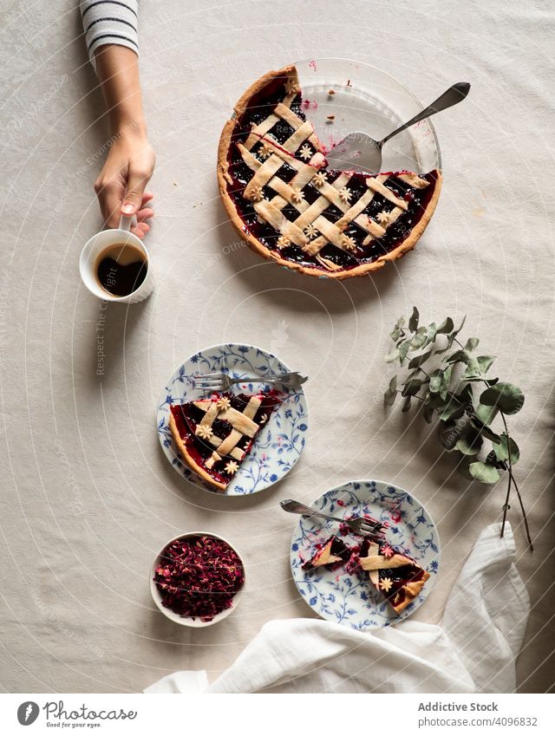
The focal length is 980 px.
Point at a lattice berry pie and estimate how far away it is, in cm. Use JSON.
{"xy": [311, 190], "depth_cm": 119.6}
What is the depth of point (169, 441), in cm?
118.1
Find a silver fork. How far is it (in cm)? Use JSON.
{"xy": [229, 381], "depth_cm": 117.3}
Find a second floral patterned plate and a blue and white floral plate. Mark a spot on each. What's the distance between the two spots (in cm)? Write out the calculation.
Second floral patterned plate: pixel (356, 586), depth: about 117.6 cm
Blue and white floral plate: pixel (270, 438), depth: about 118.5 cm
Gap across the image: about 20.6 cm
Depth gap = 118.5 - 117.6 = 0.9 cm
Total distance = sqrt(gap across the image^2 + depth gap^2) = sqrt(20.6^2 + 0.9^2) = 20.6 cm
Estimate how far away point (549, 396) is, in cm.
120.5
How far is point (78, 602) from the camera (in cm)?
119.1
